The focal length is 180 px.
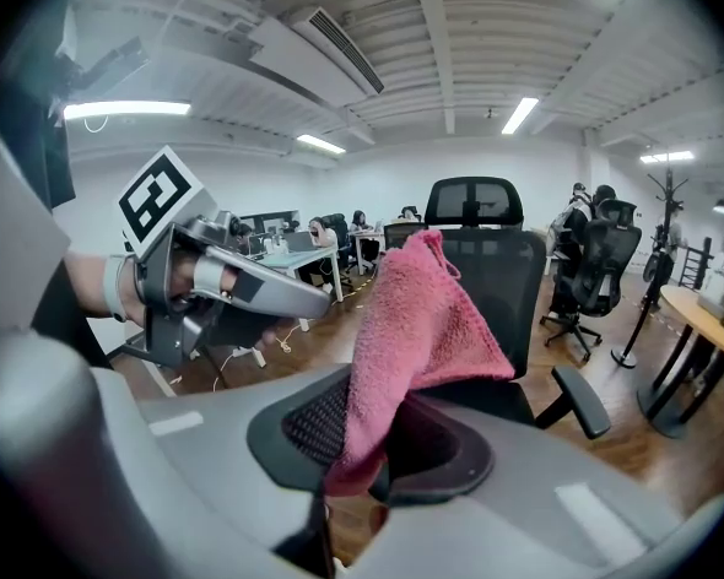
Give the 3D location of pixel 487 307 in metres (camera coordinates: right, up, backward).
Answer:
(0.377, -0.058, -0.489)

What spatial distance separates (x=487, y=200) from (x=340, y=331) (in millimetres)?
1626

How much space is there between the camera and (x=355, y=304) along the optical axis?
2.263 metres

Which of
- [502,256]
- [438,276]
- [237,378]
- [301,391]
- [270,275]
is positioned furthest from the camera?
[237,378]

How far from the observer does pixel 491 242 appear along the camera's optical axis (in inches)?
18.49

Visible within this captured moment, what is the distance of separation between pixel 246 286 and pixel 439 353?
13.1 centimetres

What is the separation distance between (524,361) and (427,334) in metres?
0.653

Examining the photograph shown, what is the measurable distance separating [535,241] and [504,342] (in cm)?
32.7

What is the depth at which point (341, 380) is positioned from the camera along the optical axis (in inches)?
3.19

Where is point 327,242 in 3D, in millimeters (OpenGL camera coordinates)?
(-418, 557, -2137)

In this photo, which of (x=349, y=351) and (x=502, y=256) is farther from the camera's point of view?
(x=349, y=351)

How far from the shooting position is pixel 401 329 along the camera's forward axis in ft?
0.270

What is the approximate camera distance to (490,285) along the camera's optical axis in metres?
0.482

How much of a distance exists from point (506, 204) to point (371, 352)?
0.616 metres

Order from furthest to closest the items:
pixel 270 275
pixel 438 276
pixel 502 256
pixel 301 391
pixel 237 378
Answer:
pixel 237 378, pixel 502 256, pixel 270 275, pixel 438 276, pixel 301 391

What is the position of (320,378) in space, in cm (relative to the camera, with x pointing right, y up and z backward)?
(-1.9, -4.0, -7.9)

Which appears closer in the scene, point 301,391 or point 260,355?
point 301,391

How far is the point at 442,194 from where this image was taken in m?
0.510

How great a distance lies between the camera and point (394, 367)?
79mm

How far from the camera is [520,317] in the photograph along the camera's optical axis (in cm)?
44.6

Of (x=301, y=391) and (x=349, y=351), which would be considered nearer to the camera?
(x=301, y=391)

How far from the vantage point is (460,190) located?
47.9 centimetres

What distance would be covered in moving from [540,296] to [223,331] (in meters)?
2.809
